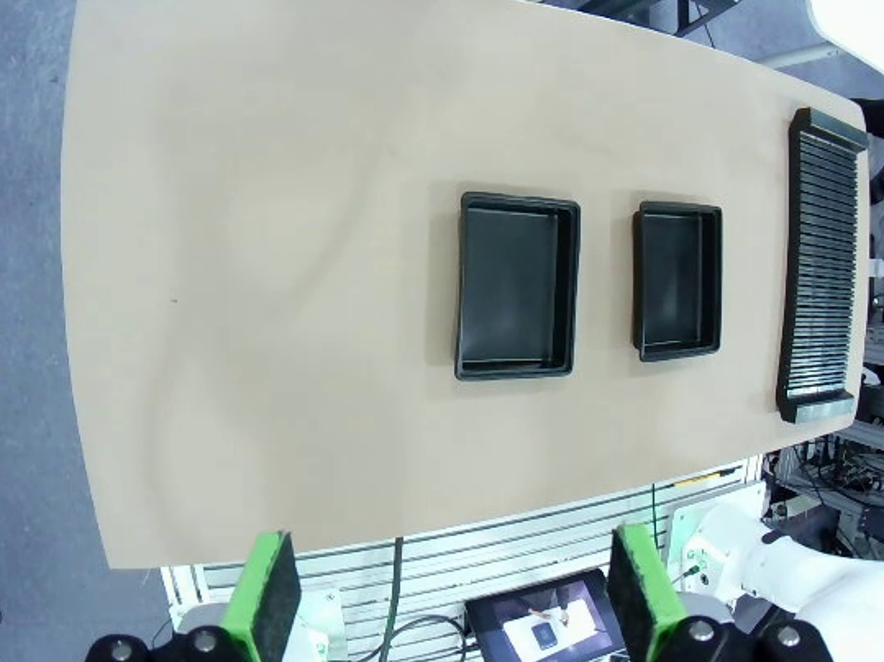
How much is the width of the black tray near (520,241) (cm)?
12.5
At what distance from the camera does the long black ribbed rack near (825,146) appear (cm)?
75.9
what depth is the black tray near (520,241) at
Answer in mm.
626
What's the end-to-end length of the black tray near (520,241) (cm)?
18.9
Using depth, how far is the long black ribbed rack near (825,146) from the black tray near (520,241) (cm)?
57.0
